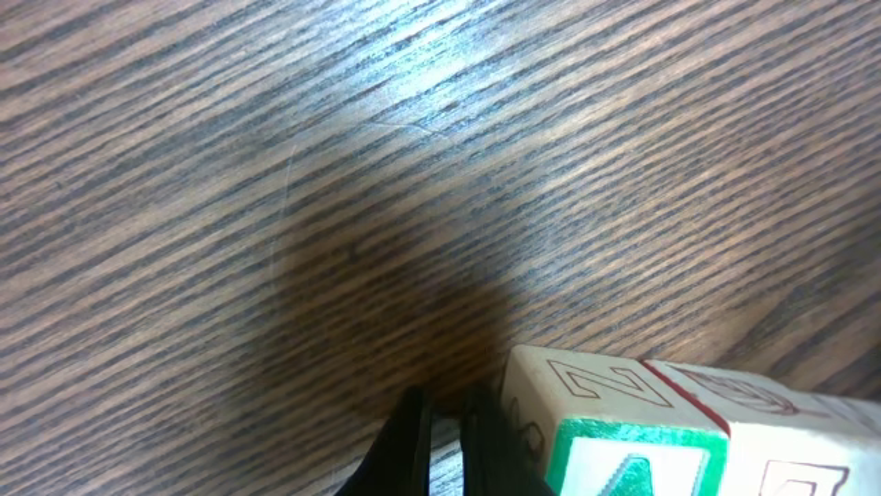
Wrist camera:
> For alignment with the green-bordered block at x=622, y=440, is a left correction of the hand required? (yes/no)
no
